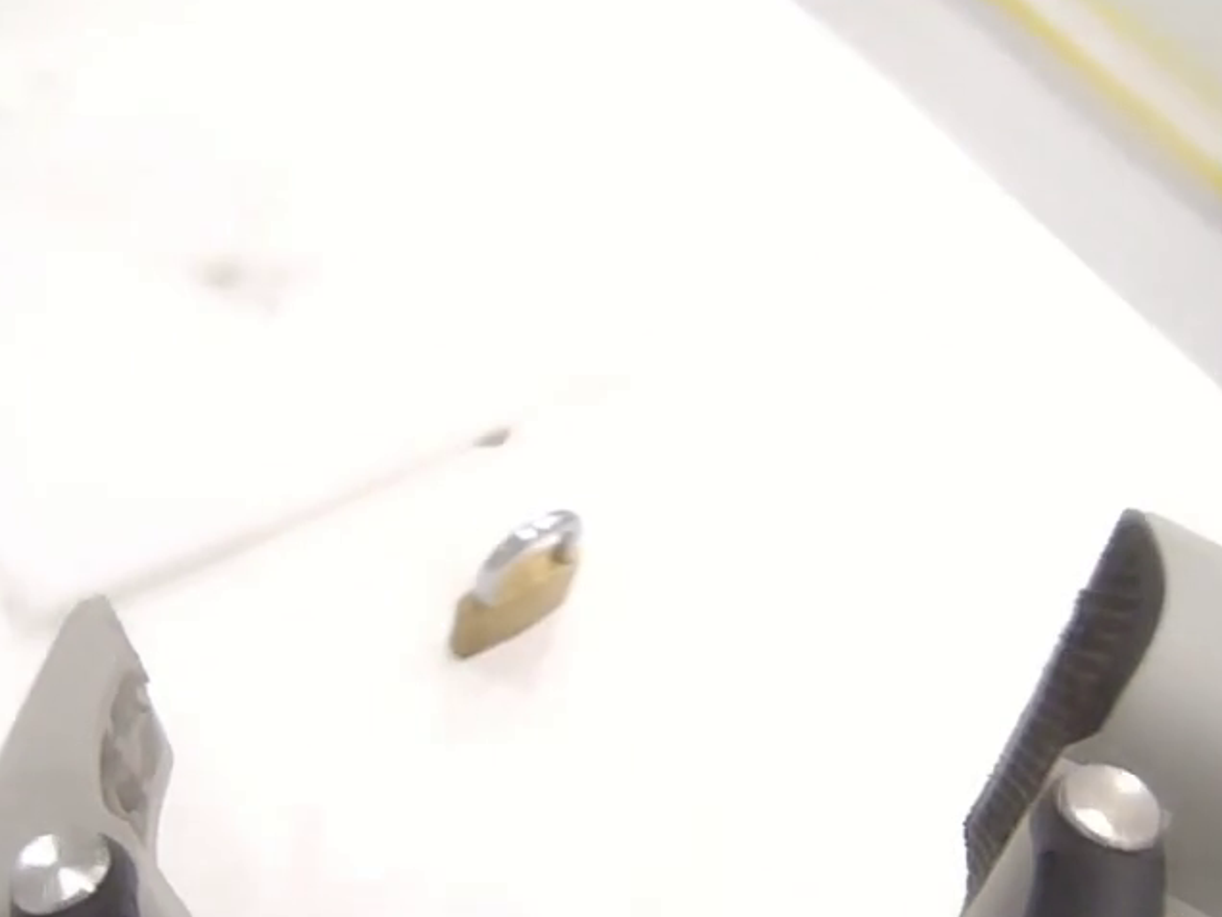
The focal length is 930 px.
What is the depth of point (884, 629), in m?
0.35
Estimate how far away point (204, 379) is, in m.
0.33
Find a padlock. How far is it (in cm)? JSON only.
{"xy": [513, 587], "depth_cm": 29.0}
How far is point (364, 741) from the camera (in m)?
0.28
